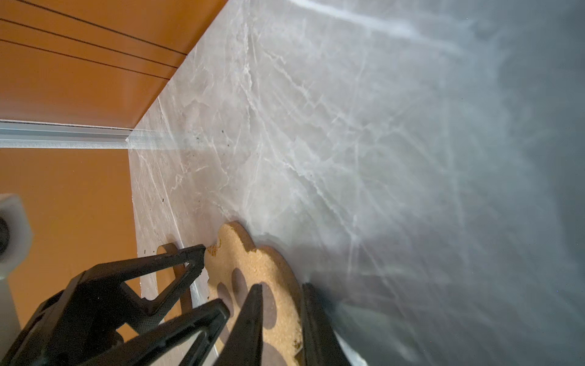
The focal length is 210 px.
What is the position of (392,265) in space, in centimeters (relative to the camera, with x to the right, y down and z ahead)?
(3.6, 2.8, 6.9)

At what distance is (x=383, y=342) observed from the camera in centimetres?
7.3

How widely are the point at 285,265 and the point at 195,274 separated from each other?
0.109 meters

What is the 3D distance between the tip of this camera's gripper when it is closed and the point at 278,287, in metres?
0.010

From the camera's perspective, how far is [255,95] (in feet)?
0.385

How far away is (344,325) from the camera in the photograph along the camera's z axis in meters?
0.084

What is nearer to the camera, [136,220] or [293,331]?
[293,331]

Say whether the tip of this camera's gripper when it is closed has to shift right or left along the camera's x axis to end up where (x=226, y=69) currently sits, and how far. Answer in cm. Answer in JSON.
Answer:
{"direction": "left", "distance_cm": 3.9}

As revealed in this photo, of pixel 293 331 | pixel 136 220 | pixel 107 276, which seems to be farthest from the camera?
pixel 136 220

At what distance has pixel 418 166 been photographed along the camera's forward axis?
0.203ft

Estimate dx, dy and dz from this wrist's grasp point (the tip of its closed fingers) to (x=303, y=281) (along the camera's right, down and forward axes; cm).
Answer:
(1.0, -0.3, 0.5)

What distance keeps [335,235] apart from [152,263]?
0.146 metres

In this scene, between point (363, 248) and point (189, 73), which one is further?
point (189, 73)

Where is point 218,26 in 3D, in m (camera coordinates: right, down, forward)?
(-0.047, -0.098, 0.143)

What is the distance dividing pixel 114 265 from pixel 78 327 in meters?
0.038

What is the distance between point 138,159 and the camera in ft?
1.292

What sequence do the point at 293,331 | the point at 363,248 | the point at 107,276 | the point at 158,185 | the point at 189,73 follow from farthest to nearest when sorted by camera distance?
the point at 158,185, the point at 189,73, the point at 107,276, the point at 293,331, the point at 363,248

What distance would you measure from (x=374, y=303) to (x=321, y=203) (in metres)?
0.039

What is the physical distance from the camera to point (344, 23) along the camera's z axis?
2.99 inches

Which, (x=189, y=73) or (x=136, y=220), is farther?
(x=136, y=220)

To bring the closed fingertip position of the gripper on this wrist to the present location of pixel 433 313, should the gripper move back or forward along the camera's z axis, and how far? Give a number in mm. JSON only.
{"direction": "back", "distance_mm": 33}

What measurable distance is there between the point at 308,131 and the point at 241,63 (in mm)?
68

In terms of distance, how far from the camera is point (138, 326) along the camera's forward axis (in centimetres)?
15.9

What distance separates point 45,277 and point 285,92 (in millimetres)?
637

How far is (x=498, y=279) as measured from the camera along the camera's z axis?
2.01 inches

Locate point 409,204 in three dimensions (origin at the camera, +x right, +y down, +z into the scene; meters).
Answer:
(0.039, 0.008, 0.064)

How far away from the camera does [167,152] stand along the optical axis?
249 millimetres
